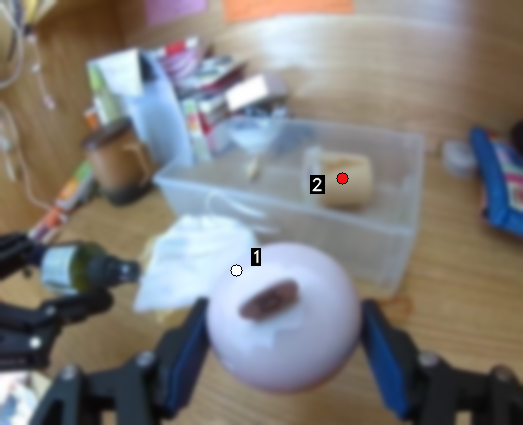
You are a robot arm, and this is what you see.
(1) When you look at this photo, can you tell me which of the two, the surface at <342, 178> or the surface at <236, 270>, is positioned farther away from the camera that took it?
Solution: The surface at <342, 178>.
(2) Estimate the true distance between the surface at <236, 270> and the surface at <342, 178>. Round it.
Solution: About 20 centimetres.
